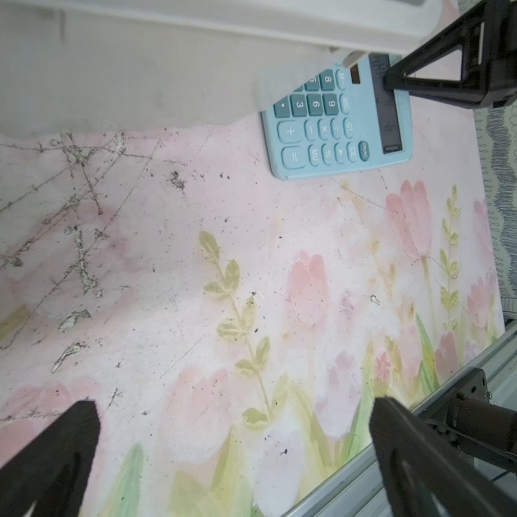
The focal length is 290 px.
(1) What is the current distance between the fingertips and the calculator? Tell me briefly.
Solution: From the end effector fingertips to the calculator it is 0.25 metres.
